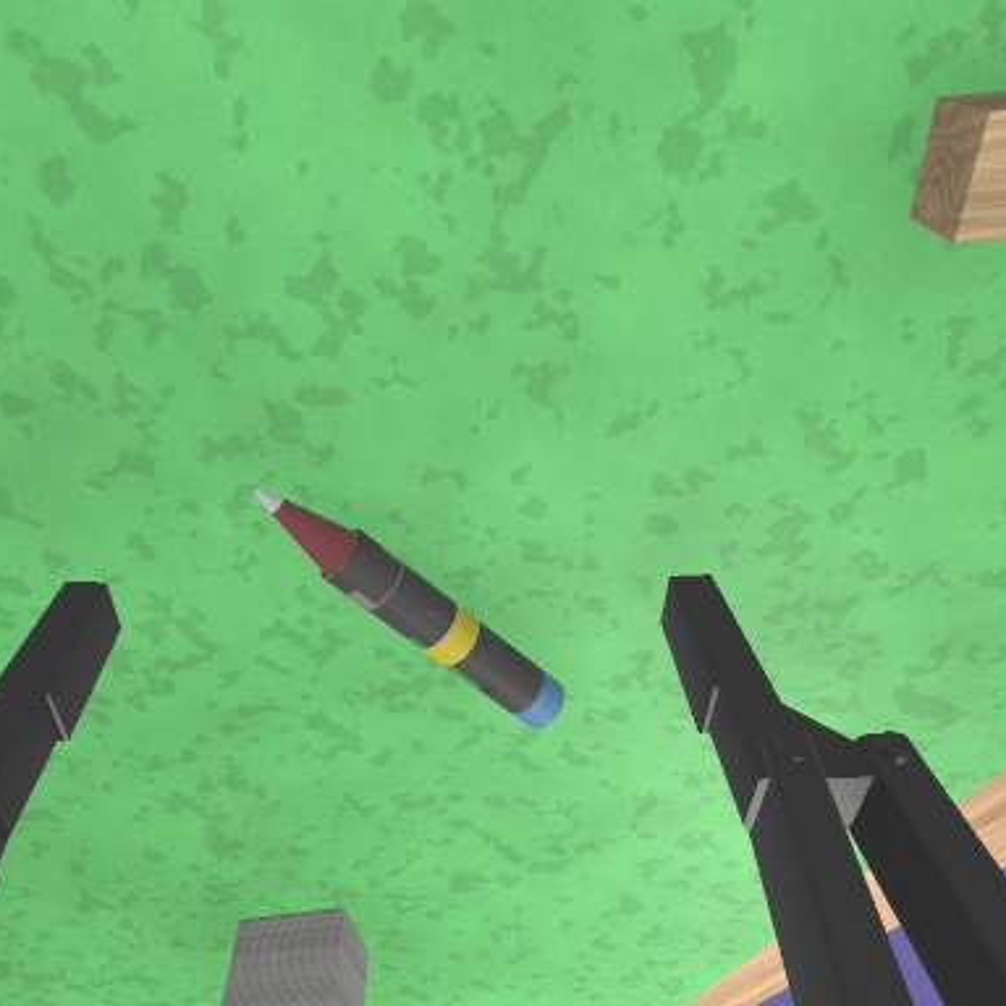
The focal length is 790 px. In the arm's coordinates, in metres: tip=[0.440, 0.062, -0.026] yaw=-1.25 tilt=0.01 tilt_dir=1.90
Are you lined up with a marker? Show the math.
Marker: at (420, 614)
Spot straight below the gripper: (401, 478)
Gap right in the picture ≈ 0.004 m
Gap up in the picture ≈ -0.031 m
Picture right, in the arm's axes = (cos(yaw), sin(yaw)) = (cos(-1.25), sin(-1.25)) = (0.315, -0.949)
Picture up, in the arm's axes = (-sin(yaw), cos(yaw)) = (0.949, 0.315)
Move = gap right * picture right + gap up * picture up = 0.004 * (0.315, -0.949) + (-0.031) * (0.949, 0.315) = (-0.028, -0.014) m
Target = tip + move = (0.440, 0.062) + (-0.028, -0.014) = (0.412, 0.048) m
Length of the move = sqrt((-0.028)^2 + (-0.014)^2) = 0.031 m
Lined up (within 0.02 m)? 0.031 >= 0.02, so no
